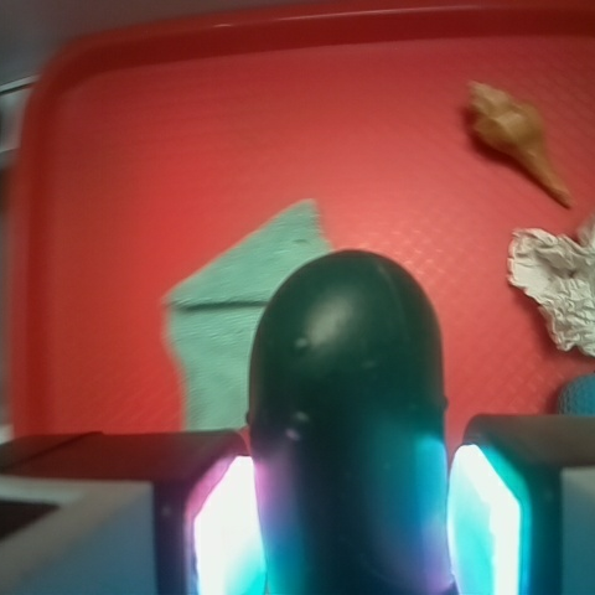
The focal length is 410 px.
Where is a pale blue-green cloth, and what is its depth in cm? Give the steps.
Location: (215, 309)
Opposite edges: (185, 401), (276, 215)
Span in the image = √((276 − 185)² + (401 − 215)²) = 207 px
True span ≈ 10.7 cm
Depth = focal length × true span ÷ span in the image = 410 × 10.7 ÷ 207 = 21.2 cm
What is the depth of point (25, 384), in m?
0.204
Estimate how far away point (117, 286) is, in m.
0.213
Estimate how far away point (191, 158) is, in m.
0.219
